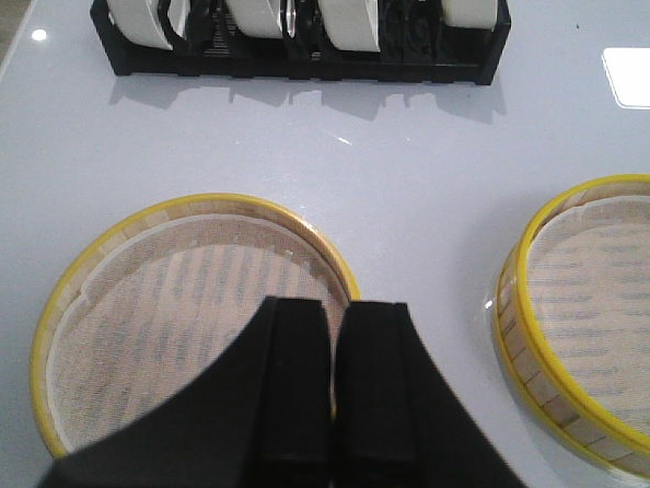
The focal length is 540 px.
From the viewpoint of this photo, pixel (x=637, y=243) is seventeen inches away.
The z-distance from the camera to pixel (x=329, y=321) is sixteen inches.
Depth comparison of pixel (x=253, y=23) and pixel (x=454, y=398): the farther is pixel (x=253, y=23).
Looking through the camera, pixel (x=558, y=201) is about sixteen inches away.
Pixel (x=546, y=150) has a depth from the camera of twenty inches.
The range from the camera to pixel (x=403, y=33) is twenty-two inches.
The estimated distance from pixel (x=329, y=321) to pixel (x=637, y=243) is ten inches.
